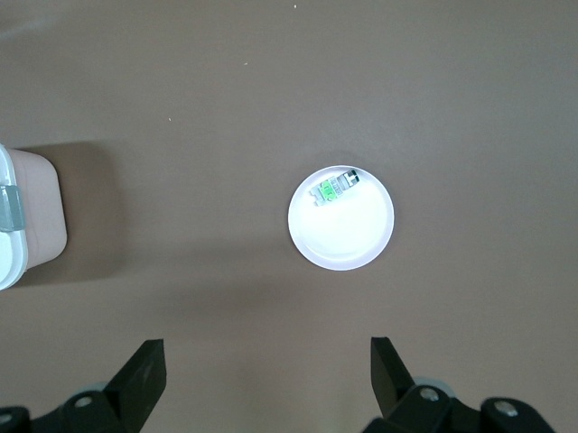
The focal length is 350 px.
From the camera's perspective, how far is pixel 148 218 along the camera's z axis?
64.3cm

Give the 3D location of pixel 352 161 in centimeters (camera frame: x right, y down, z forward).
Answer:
(10.9, -10.1, 61.8)

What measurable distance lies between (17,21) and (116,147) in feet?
0.910

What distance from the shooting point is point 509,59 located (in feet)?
1.939

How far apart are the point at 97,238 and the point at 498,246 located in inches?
28.98

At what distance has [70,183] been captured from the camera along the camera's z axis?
642mm

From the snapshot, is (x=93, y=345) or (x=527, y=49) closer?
(x=527, y=49)

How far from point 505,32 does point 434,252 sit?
0.393m

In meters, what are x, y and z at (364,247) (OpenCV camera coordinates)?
(0.133, 0.054, 0.632)

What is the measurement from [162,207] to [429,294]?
51.5 cm

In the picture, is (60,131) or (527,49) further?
(60,131)

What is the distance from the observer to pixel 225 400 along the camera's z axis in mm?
673

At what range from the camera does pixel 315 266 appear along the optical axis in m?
0.640

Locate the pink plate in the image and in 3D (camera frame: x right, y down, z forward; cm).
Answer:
(342, 217), at (9.3, 0.0, 63.0)

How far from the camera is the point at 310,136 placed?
2.023 feet

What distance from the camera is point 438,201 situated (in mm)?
620

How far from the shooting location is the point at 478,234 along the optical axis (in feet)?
2.043

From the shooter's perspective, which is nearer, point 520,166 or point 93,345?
point 520,166
